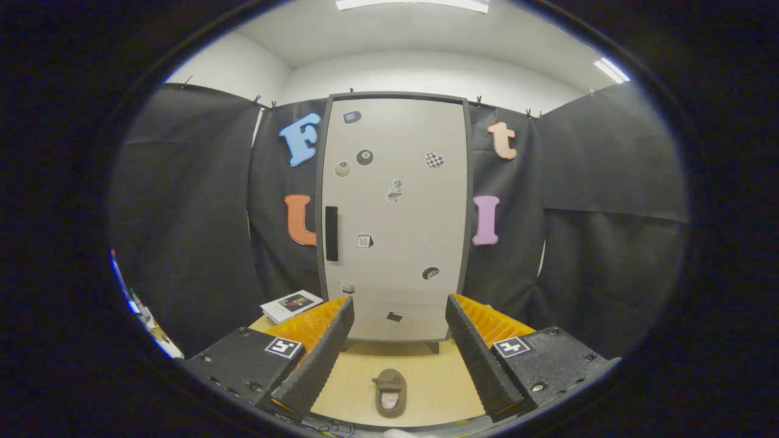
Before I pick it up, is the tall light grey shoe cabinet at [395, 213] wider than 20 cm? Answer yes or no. yes
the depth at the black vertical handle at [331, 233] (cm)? 44.2 cm
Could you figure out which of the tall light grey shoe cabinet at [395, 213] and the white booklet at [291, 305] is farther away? the white booklet
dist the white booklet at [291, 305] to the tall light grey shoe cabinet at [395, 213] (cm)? 64.8 cm
